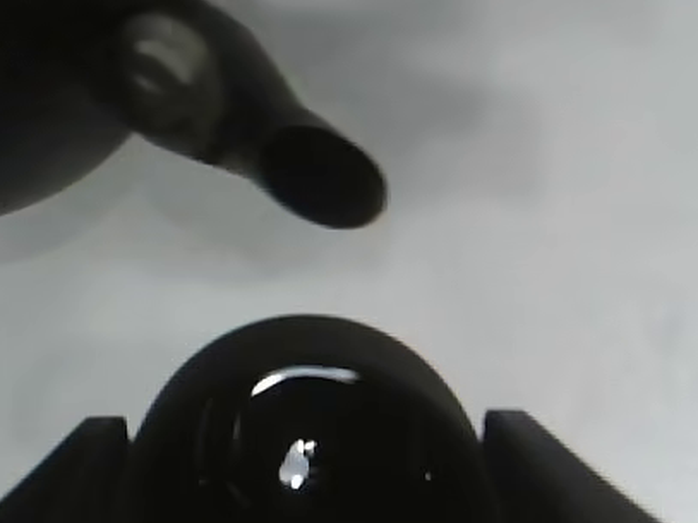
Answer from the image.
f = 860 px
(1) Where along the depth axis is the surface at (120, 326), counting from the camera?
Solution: In this image, the depth of the surface at (120, 326) is roughly 22.2 centimetres.
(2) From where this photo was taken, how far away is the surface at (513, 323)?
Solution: Seen from the camera, the surface at (513, 323) lies at a depth of 21.1 centimetres.
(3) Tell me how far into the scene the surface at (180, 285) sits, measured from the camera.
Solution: The surface at (180, 285) sits 21.9 centimetres from the camera.
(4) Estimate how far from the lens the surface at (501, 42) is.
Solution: The z-distance from the camera to the surface at (501, 42) is 20.2 centimetres.
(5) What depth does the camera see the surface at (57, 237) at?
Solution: The surface at (57, 237) lies at roughly 22.1 centimetres from the camera.
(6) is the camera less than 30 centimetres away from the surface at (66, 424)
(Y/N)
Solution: Y.
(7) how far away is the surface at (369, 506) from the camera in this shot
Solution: Seen from the camera, the surface at (369, 506) lies at a depth of 12.6 centimetres.
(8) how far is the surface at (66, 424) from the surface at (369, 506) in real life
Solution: The distance separating the surface at (369, 506) and the surface at (66, 424) is roughly 12.9 centimetres.
